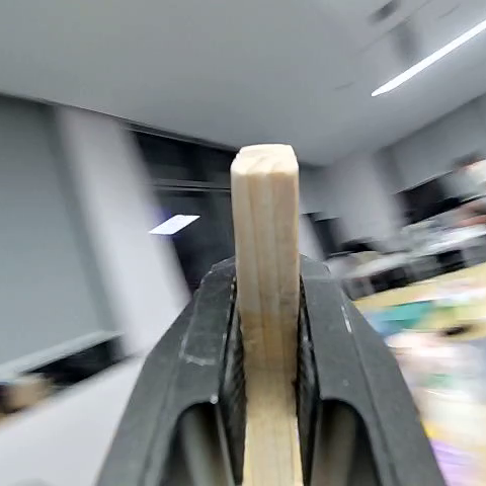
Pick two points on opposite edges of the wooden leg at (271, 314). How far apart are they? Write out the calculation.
Actual span ≈ 1.4 cm
Opposite edges: (239, 315), (297, 314)
Span in pixels = √((297 - 239)² + (315 - 314)²) = 58 px
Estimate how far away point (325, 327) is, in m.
0.064
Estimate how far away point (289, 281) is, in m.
0.070
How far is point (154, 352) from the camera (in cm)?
6.1
